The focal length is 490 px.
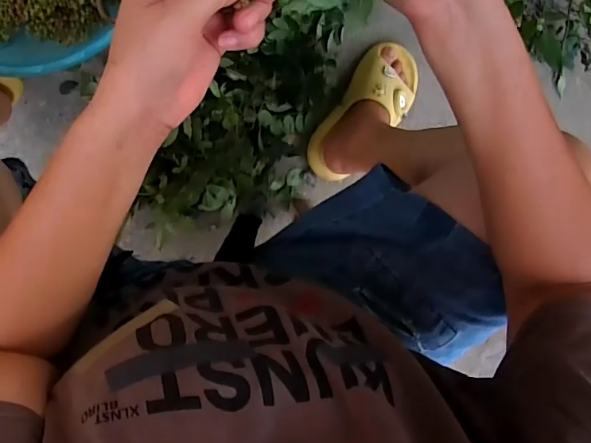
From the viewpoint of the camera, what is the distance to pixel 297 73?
74.5 centimetres

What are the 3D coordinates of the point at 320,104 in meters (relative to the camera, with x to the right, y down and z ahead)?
(0.045, -0.186, 0.781)

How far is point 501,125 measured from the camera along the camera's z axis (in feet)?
0.915

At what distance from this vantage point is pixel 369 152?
0.695 metres

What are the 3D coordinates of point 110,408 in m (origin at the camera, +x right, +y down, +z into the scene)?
(-0.093, 0.097, 0.228)

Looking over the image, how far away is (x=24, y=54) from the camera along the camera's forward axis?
0.546m

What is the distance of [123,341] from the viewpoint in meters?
0.283

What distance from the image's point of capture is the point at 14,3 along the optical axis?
0.530 metres

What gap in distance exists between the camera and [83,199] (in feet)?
0.890

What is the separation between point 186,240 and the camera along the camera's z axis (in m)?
0.833

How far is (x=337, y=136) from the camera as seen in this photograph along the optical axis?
2.547 feet
